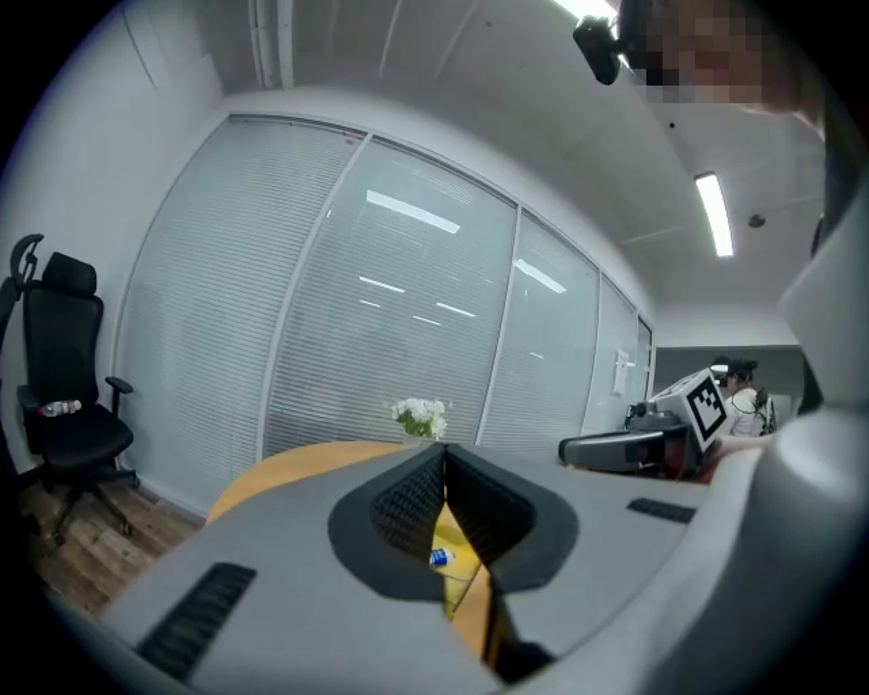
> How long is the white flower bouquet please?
Approx. 0.146 metres.
